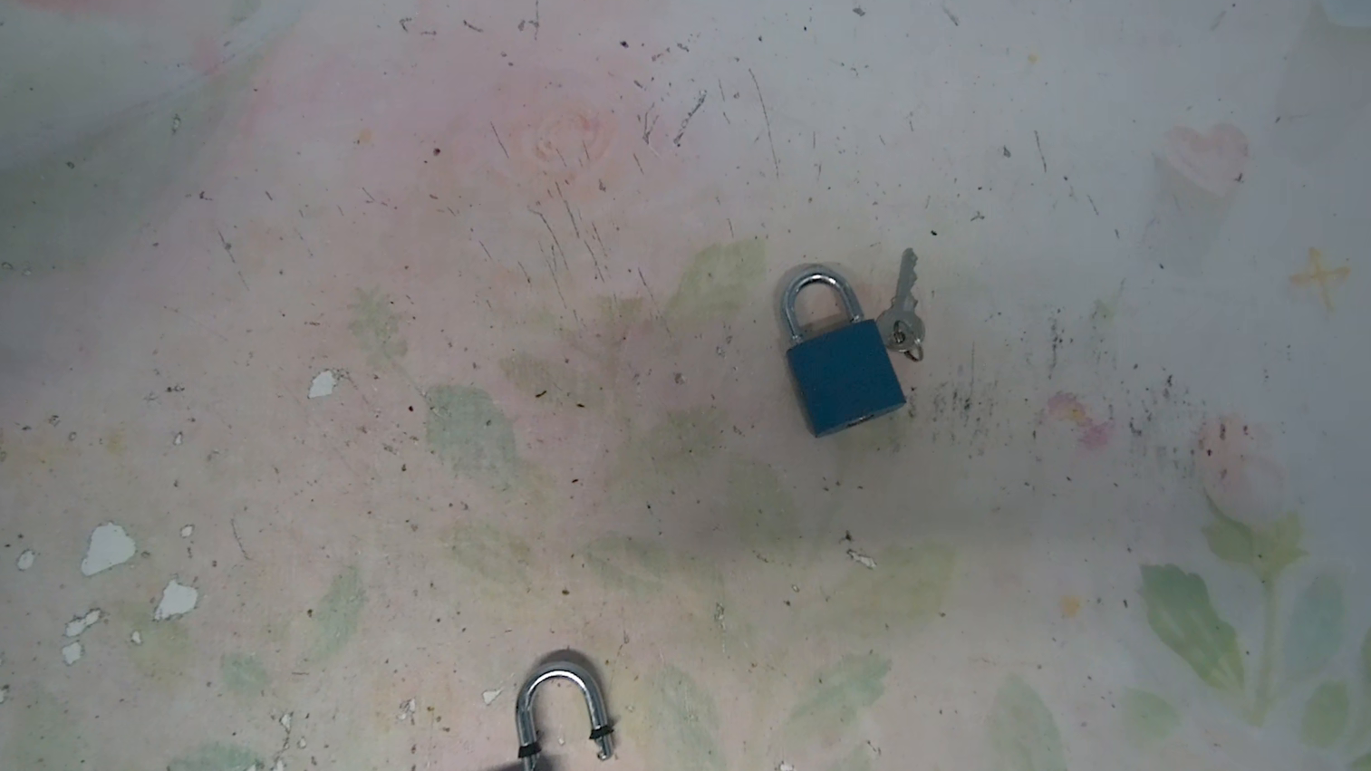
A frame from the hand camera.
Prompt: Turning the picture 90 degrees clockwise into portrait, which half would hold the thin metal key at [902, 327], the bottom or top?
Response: bottom

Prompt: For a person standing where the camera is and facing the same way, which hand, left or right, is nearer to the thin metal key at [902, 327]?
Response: right

